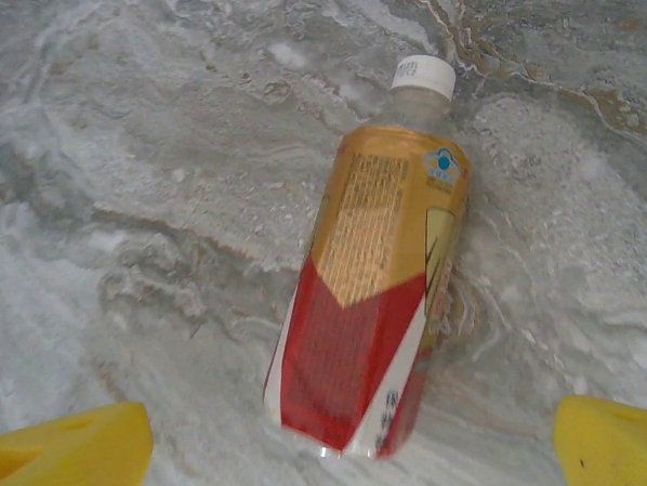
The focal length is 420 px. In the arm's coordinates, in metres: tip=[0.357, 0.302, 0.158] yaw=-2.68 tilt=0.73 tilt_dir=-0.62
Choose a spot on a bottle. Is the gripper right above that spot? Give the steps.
Bottle: pixel (347, 372)
Spot straight below the gripper: (454, 373)
Offset right in the image ≈ -0.031 m
Offset up in the image ≈ 0.004 m
Image right, in the arm's axes = (cos(yaw), sin(yaw)) = (cos(-2.68), sin(-2.68)) = (-0.895, -0.445)
Image up, in the arm's axes = (-sin(yaw), cos(yaw)) = (0.445, -0.895)
Move = offset right × image right + offset up × image up = -0.031 × (-0.895, -0.445) + 0.004 × (0.445, -0.895) = (0.030, 0.010) m
Goal = tip + move = (0.357, 0.302) + (0.030, 0.010) = (0.387, 0.312) m
Distance to move = √(0.030² + 0.010²) = 0.032 m
Lined up (within 0.02 m)? 0.032 ≥ 0.02, so no
